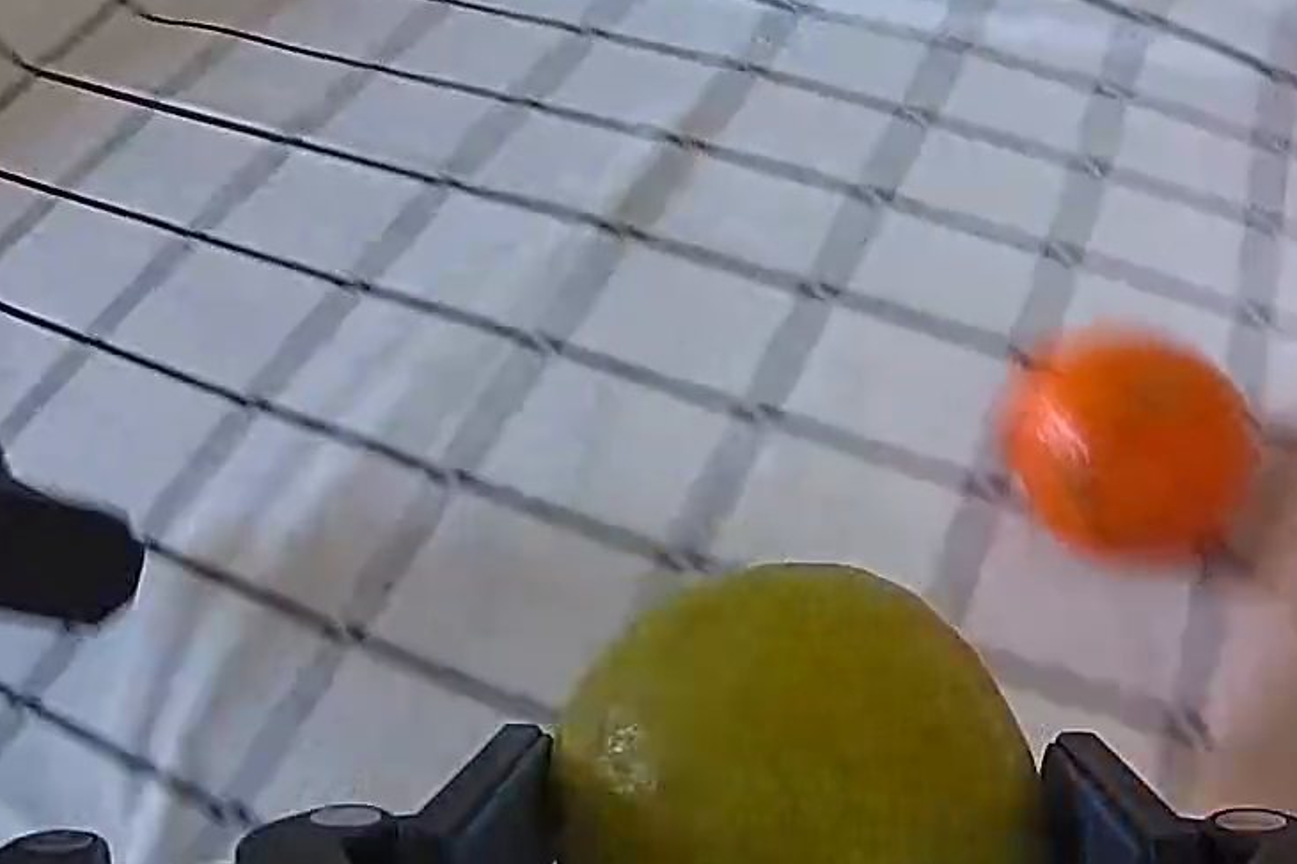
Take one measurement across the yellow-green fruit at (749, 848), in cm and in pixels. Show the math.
Physical size ≈ 4.5 cm
Edge pixels: (562, 862), (1039, 828)
Apparent size = sqrt((1039 - 562)^2 + (862 - 828)^2) = 478 px
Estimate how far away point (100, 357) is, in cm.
26.3
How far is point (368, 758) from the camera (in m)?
0.209
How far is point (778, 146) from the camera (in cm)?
32.9
